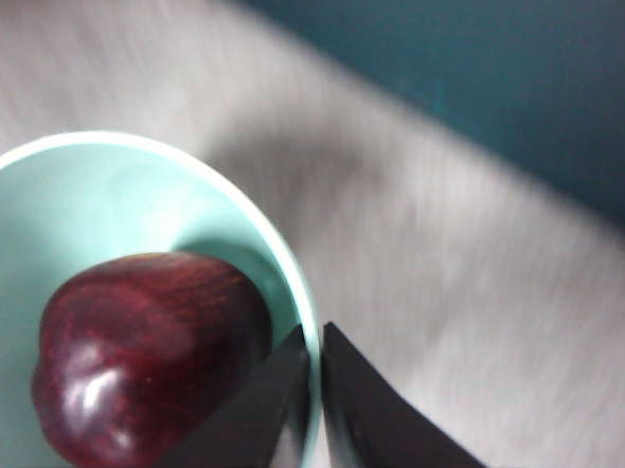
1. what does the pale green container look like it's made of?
probably plastic or glazed ceramic
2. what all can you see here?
a dark red plum-like fruit, a pale green bowl or cup, black gripper tips, a grey surface and a dark teal area
3. Which is closest to the camera between pixel <15, 248> and the dark maroon plum at pixel <146, 370>? Return JSON.
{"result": "dark maroon plum at pixel <146, 370>"}
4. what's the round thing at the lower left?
a dark red plum, or something like it
